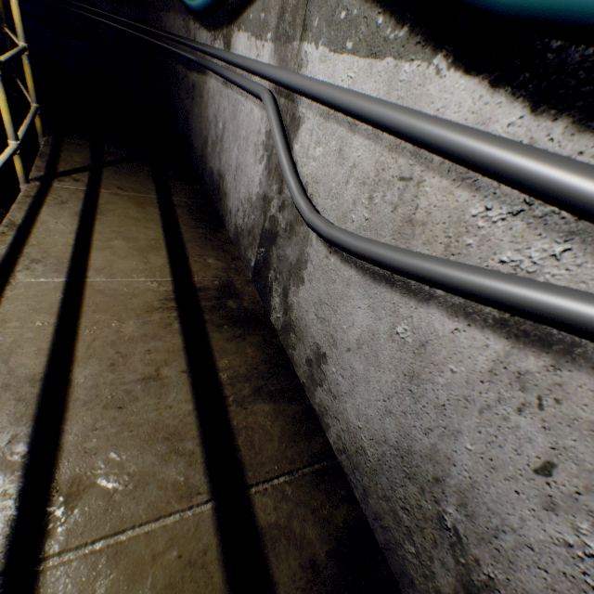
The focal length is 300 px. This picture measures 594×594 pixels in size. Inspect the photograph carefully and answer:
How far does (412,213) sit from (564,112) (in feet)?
1.15

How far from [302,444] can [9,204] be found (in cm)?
463

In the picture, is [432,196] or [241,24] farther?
[241,24]

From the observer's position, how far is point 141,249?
6.47 ft

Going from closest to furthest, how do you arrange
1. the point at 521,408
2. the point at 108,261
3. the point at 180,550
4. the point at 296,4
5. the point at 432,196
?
the point at 521,408 < the point at 432,196 < the point at 180,550 < the point at 296,4 < the point at 108,261

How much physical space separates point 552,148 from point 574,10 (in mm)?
209

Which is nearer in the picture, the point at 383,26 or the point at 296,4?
the point at 383,26

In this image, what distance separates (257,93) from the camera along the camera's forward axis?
152cm

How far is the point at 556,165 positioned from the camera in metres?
0.47

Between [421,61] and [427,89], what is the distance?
3.2 inches

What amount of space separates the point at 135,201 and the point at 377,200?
2.26m

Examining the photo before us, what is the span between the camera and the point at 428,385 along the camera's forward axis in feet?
2.65

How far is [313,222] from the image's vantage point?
1.08 m

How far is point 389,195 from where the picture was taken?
2.94ft

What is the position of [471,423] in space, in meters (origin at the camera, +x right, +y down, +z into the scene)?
(0.41, 0.30, 0.71)

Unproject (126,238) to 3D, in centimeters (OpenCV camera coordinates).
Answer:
(-116, -39, 202)

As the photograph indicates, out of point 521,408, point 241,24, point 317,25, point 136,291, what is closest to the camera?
point 521,408

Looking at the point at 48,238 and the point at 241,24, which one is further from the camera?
the point at 241,24

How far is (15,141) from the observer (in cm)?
205

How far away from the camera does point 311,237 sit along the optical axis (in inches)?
51.8

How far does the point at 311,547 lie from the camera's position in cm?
96

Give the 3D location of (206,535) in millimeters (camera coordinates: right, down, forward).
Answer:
(-276, 728, 905)

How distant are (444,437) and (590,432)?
316mm
